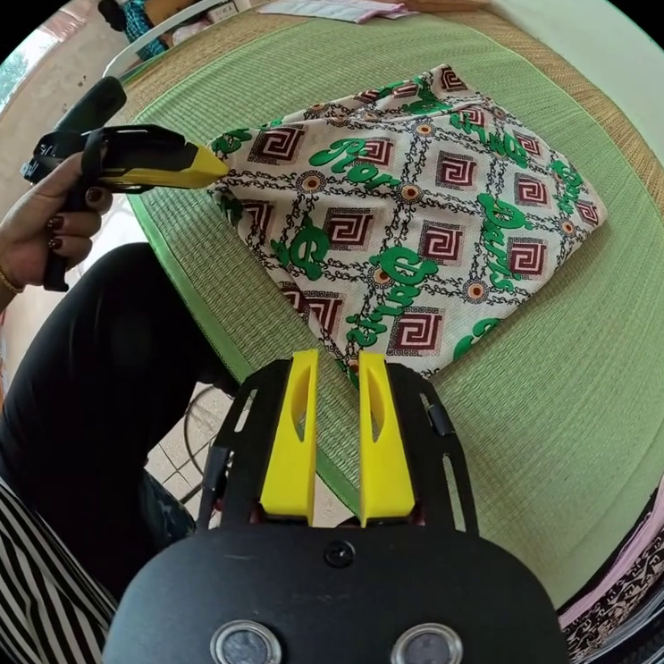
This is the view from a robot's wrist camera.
In this image, the depth of the spot at (321, 225) is roughly 20.9 cm.
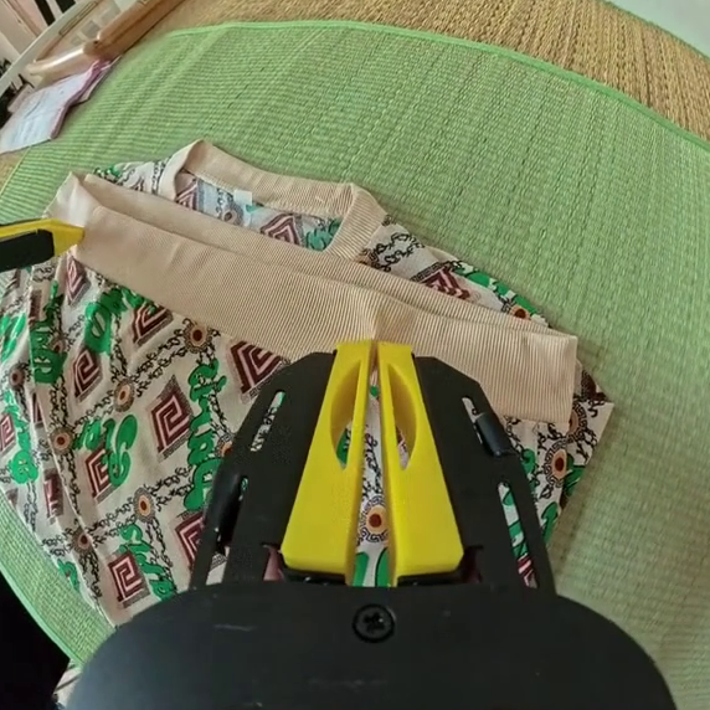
In this image, the depth of the spot at (308, 158) is roughly 25.3 cm.
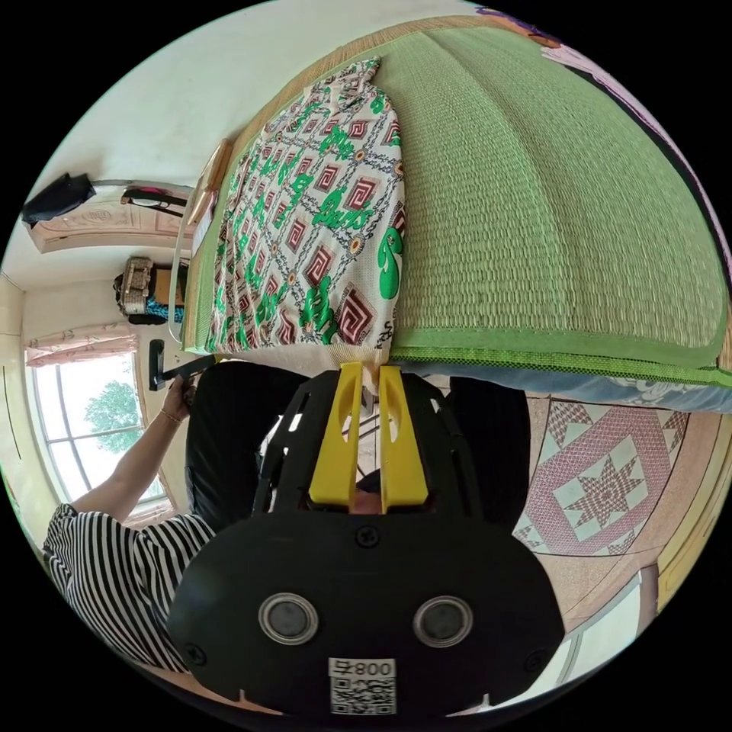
In this image, the depth of the spot at (402, 337) is roughly 16.0 cm.
